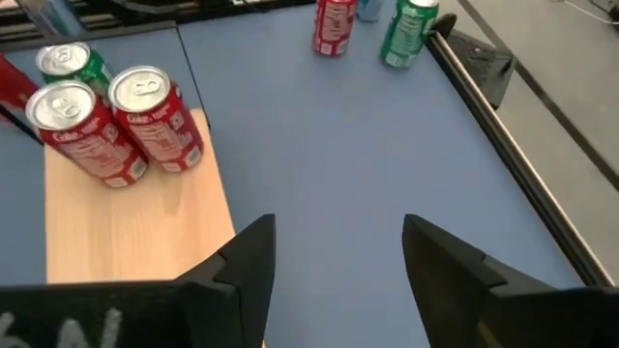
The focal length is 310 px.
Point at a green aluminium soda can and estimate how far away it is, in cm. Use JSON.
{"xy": [416, 14], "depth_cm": 46.9}
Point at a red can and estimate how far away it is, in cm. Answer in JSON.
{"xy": [334, 18], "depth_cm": 48.7}
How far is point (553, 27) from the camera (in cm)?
202.4
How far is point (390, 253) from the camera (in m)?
0.411
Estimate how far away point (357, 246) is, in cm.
41.3
